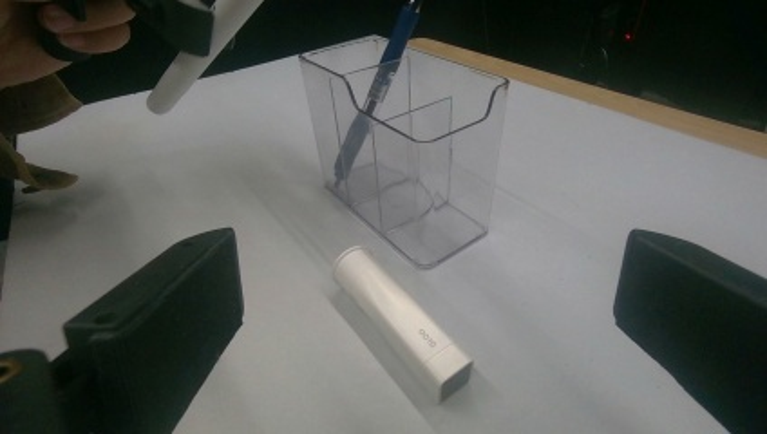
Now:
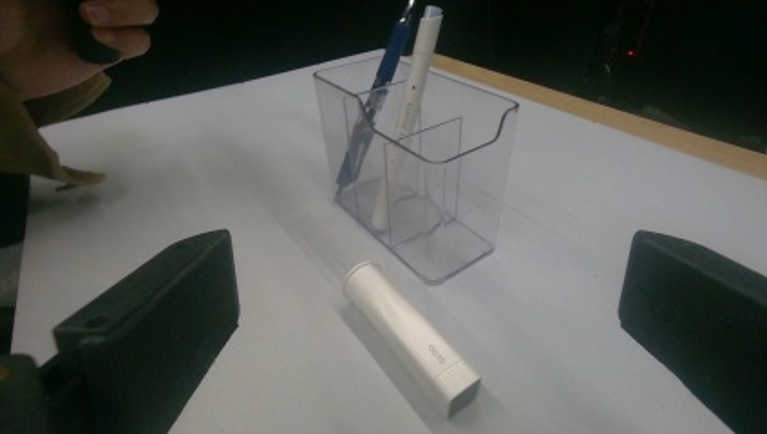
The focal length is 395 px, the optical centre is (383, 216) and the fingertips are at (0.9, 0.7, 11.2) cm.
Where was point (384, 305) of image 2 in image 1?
[374, 290]
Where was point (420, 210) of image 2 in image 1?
[412, 194]
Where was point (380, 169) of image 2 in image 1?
[370, 153]
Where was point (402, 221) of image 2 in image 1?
[394, 206]
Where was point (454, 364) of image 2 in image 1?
[445, 348]
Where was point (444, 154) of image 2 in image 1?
[433, 134]
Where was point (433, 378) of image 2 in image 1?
[424, 362]
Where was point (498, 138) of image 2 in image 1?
[488, 116]
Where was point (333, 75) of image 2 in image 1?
[320, 57]
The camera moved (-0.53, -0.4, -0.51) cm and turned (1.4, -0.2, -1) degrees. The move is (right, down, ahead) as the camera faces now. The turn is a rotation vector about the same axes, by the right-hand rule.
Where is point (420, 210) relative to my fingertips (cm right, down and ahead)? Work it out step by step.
Same point in image 1: (412, 194)
Lens distortion: small
Corrected for the turn = (412, 194) rotated by (-1.4, 0.2, 1) degrees = (414, 204)
Shift in x = 414 - 420 = -6 px, too small to triangulate
Estimated depth ≈ 21.3 cm
Right of the camera = (x - centre x) × depth / focal length = (420 - 383) × 21.3 / 395 = 2.0 cm
Down from the camera = (y - centre y) × depth / focal length = (210 - 216) × 21.3 / 395 = -0.3 cm
Offset = (right, down, depth) - fingertips = (2.0, -0.3, 21.3) - (0.9, 0.7, 11.2) = (1.1, -1.0, 10.1) cm
If I closed now, would that point be between the fingertips? no
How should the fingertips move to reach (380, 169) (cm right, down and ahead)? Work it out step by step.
Same point in image 1: (370, 153)
Lens distortion: small
Corrected for the turn = (370, 153) rotated by (-1.4, 0.2, 1) degrees = (372, 163)
Shift in x = 372 - 380 = -8 px, too small to triangulate
Estimated depth ≈ 23.2 cm
Right of the camera = (x - centre x) × depth / focal length = (380 - 383) × 23.2 / 395 = -0.2 cm
Down from the camera = (y - centre y) × depth / focal length = (169 - 216) × 23.2 / 395 = -2.8 cm
Offset = (right, down, depth) - fingertips = (-0.2, -2.8, 23.2) - (0.9, 0.7, 11.2) = (-1.1, -3.5, 12.0) cm
If I closed now, would that point be between the fingertips? no
